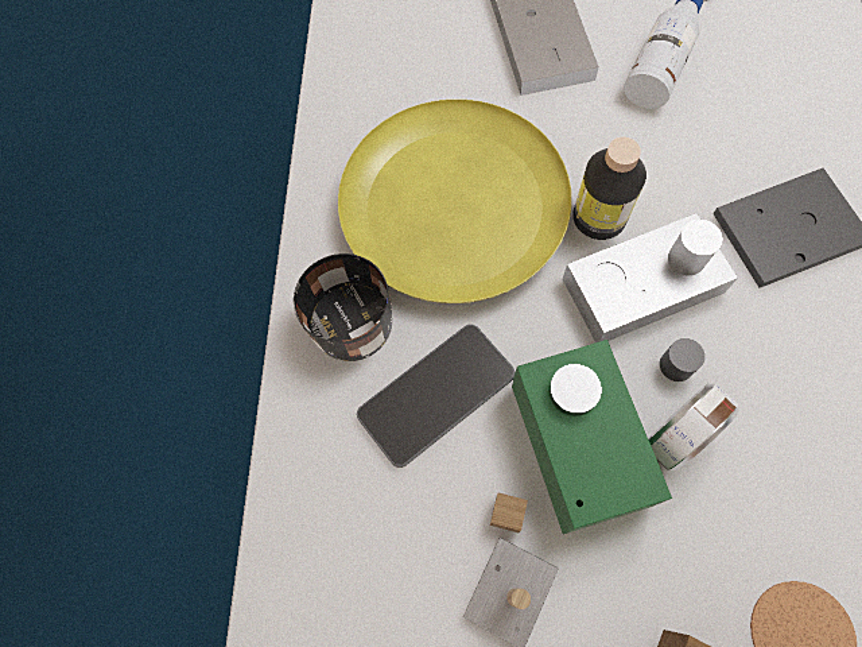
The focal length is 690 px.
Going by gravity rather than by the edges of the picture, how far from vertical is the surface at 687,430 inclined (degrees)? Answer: 63
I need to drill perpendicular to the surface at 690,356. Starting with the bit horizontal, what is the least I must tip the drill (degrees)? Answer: 90
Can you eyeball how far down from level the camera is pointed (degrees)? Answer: 69
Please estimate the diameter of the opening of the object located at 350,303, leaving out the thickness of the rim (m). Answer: 0.09
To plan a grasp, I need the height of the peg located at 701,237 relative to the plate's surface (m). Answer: 0.05
